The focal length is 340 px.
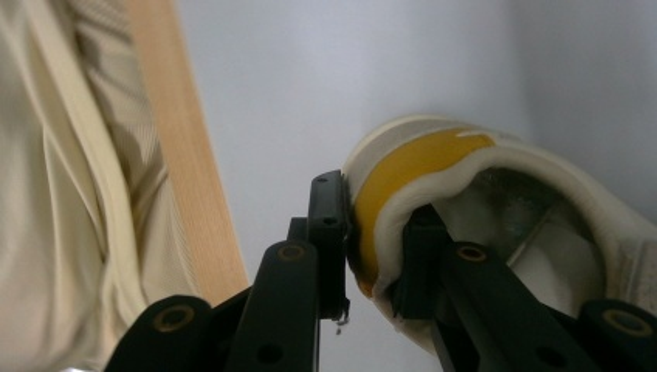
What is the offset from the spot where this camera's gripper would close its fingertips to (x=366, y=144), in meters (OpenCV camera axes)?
(0.005, -0.021, 0.007)

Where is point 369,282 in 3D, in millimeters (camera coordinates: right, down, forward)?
(10, 24, 84)

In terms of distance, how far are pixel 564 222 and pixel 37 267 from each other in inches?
11.57

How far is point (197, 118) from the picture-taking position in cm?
18.1

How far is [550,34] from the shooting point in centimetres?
12.1

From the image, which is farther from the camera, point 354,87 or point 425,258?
point 354,87

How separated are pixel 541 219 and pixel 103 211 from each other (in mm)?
268

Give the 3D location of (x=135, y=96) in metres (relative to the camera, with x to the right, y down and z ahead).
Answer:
(-0.133, -0.062, 0.232)

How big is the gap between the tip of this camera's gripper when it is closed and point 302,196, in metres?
0.043

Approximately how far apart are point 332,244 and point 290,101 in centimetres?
8.7

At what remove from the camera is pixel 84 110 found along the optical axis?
0.736 feet

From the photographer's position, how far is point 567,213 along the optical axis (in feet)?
0.315

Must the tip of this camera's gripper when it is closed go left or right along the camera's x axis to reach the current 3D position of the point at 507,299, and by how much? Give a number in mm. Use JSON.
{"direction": "right", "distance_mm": 23}

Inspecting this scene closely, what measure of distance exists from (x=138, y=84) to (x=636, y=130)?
0.271m

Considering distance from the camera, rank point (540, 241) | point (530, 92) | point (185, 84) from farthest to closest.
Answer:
point (185, 84) > point (530, 92) > point (540, 241)

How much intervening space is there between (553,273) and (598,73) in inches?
3.04

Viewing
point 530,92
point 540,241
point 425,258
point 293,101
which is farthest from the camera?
point 293,101

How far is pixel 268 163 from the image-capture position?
0.152 m

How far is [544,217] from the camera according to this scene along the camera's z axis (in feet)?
0.345

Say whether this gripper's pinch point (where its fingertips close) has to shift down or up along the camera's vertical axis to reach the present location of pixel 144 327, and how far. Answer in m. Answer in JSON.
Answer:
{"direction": "down", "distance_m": 0.018}

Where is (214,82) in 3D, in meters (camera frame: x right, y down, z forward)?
(-0.052, -0.047, 0.153)

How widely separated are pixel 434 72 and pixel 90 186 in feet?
0.779

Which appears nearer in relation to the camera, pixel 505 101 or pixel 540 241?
pixel 540 241

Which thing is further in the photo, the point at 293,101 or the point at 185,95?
the point at 185,95

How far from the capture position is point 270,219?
0.156m

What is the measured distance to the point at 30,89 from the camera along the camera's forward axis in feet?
0.719

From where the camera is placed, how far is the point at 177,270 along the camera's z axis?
23.9 centimetres
